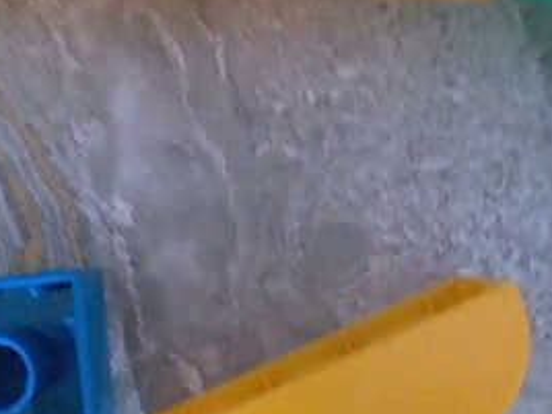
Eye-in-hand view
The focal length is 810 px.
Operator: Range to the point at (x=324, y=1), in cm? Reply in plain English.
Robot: From the viewpoint of this photo, the point at (x=324, y=1) is 15.0 cm away.
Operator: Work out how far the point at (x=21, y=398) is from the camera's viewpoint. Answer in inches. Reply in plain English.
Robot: The point at (x=21, y=398) appears at a camera distance of 4.9 in.
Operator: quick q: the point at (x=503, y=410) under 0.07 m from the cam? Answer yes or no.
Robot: No
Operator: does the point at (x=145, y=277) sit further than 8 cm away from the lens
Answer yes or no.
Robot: Yes
